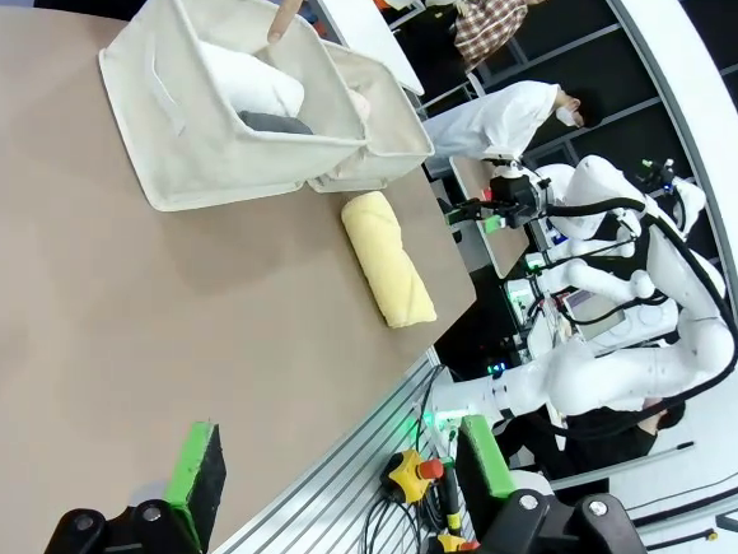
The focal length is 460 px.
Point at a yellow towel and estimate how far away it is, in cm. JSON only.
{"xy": [373, 228], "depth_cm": 68.8}
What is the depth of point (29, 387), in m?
0.284
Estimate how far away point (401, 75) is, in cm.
140.8
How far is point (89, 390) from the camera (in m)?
0.325
